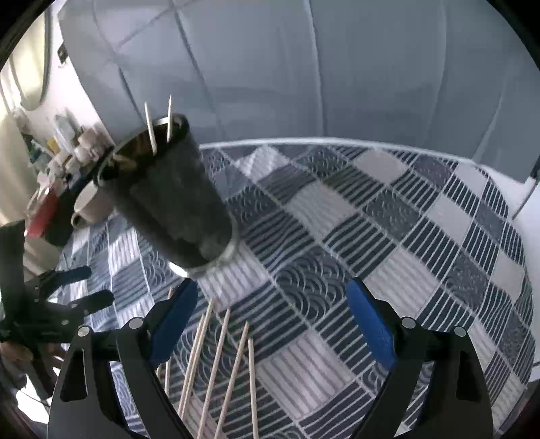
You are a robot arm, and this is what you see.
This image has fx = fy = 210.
What depth does the camera see the grey padded wall at (304, 68) at? Use inches. Just the number.
=> 9.8
What depth does the camera see the spot at pixel (276, 128) at? Use inches. Just the number.
=> 14.3
What depth does the camera see the spot at pixel (104, 306) at? Use inches. Just the number.
=> 5.9
What depth does the camera see the spot at pixel (257, 128) at? Use inches. Just the number.
=> 14.7
What depth does the camera see the spot at pixel (306, 316) at? Use inches. Just the number.
=> 7.7
What depth does the camera see the spot at pixel (162, 236) at? Use inches. Just the number.
=> 7.2
What is the distance between the camera and the spot at pixel (253, 392)? Use inches. Just the number.
=> 6.1
